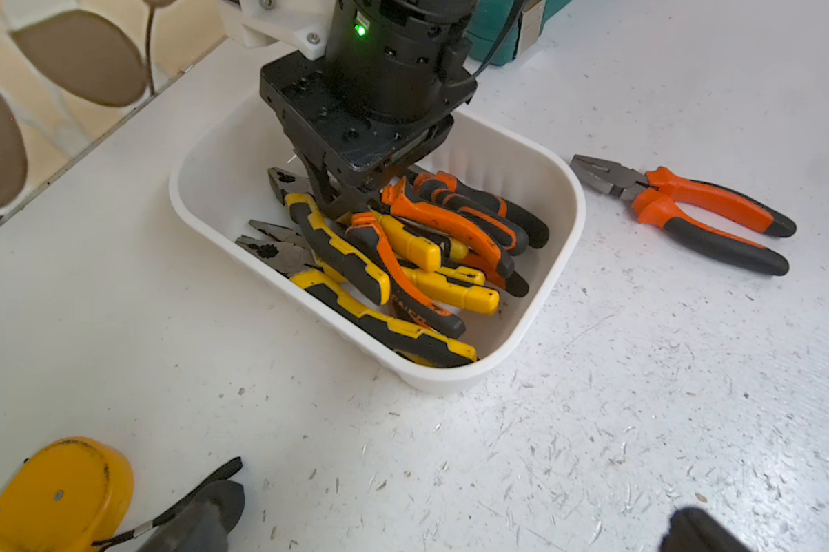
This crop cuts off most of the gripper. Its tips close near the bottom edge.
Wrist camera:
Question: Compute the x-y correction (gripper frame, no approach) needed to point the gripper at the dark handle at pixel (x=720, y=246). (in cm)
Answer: Move the gripper 18.9 centimetres right and 4.4 centimetres down.

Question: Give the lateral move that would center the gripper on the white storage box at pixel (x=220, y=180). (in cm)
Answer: Something like 15.7 centimetres left.

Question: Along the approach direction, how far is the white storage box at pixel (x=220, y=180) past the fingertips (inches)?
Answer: 9.9 inches from the fingertips.

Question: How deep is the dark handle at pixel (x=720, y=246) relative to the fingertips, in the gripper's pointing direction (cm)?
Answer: About 22.7 centimetres, forward only.

